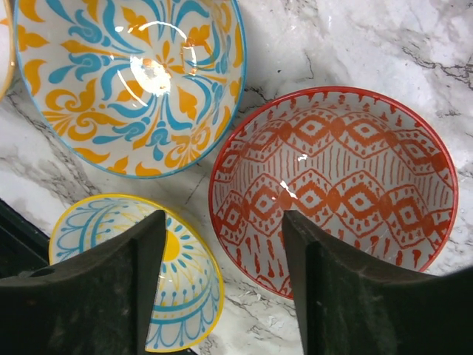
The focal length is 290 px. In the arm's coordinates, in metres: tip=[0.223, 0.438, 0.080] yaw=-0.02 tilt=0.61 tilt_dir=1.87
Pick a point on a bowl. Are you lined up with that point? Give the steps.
Bowl: at (342, 155)
Where the gripper would land if lowered straight down: (231, 203)
Gap right in the image: about 0.063 m
Gap up in the image: about 0.023 m
Image right, in the arm's axes = (cos(yaw), sin(yaw)) = (cos(-0.02), sin(-0.02)) = (1.000, -0.020)
Image up, in the arm's axes = (-sin(yaw), cos(yaw)) = (0.020, 1.000)
Move = gap right * image right + gap up * image up = 0.063 * (1.000, -0.020) + 0.023 * (0.020, 1.000) = (0.063, 0.022) m
Target = tip + move = (0.223, 0.438) + (0.063, 0.022) = (0.286, 0.460) m
Distance to move = sqrt(0.063^2 + 0.022^2) = 0.067 m
Lined up (within 0.02 m)? 0.067 >= 0.02, so no
